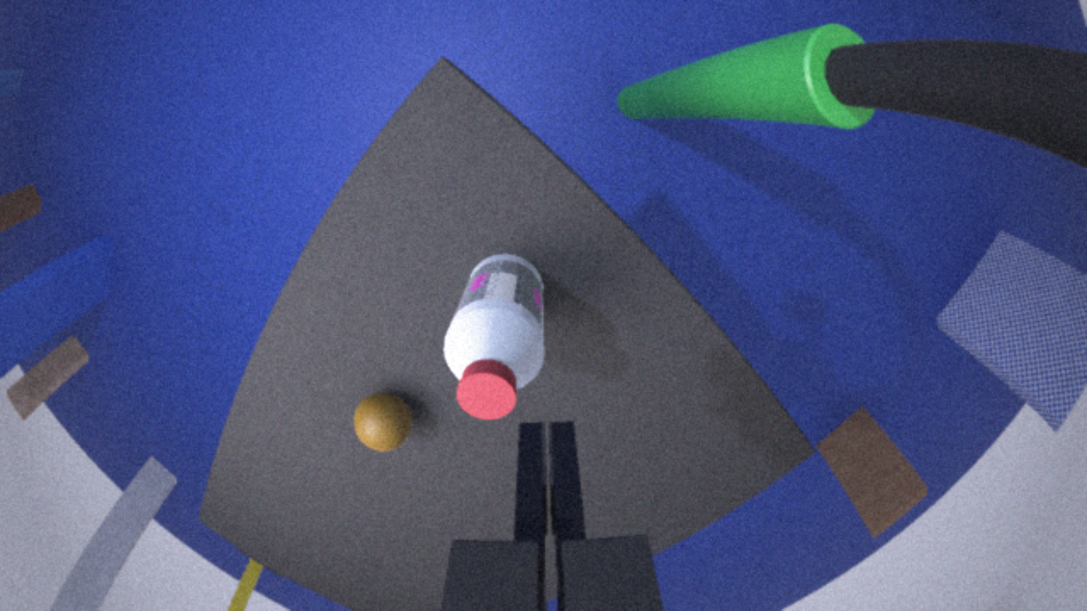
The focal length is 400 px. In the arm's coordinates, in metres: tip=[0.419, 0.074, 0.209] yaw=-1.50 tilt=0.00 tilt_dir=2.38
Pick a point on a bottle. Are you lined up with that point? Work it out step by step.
Bottle: at (496, 335)
Going straight down, the gripper lands at: (542, 236)
Offset right in the image: about -0.026 m
Offset up in the image: about -0.022 m
Image right, in the arm's axes = (cos(yaw), sin(yaw)) = (cos(-1.50), sin(-1.50)) = (0.071, -0.997)
Image up, in the arm's axes = (-sin(yaw), cos(yaw)) = (0.997, 0.071)
Move = offset right * image right + offset up * image up = -0.026 * (0.071, -0.997) + (-0.022) * (0.997, 0.071) = (-0.024, 0.024) m
Target = tip + move = (0.419, 0.074) + (-0.024, 0.024) = (0.395, 0.098) m
Distance to move = sqrt((-0.024)^2 + 0.024^2) = 0.034 m
Lined up (within 0.02 m)? 0.034 >= 0.02, so no
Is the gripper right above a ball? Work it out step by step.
Ball: at (382, 421)
Going straight down, the gripper lands at: (542, 236)
Offset right in the image: about -0.144 m
Offset up in the image: about -0.145 m
Image right, in the arm's axes = (cos(yaw), sin(yaw)) = (cos(-1.50), sin(-1.50)) = (0.071, -0.997)
Image up, in the arm's axes = (-sin(yaw), cos(yaw)) = (0.997, 0.071)
Move = offset right * image right + offset up * image up = -0.144 * (0.071, -0.997) + (-0.145) * (0.997, 0.071) = (-0.155, 0.133) m
Target = tip + move = (0.419, 0.074) + (-0.155, 0.133) = (0.264, 0.207) m
Distance to move = sqrt((-0.155)^2 + 0.133^2) = 0.204 m
Lined up (within 0.02 m)? 0.204 >= 0.02, so no
